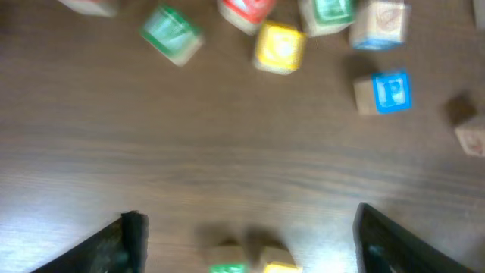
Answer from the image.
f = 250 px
Prompt: Suppose you drive the end effector forward by 10 cm. Would you still come up short of the yellow cube at 280,42? Answer yes or no.
Response: Yes.

Prompt: Check the wrist cam and decide if the hand goes up or down to aim at the yellow cube at 280,42. Reply in plain English.
Response: Needs to go up.

Prompt: From the wrist camera view, is the yellow cube at 280,42 on the gripper's left side? Answer yes or no.
Response: No.

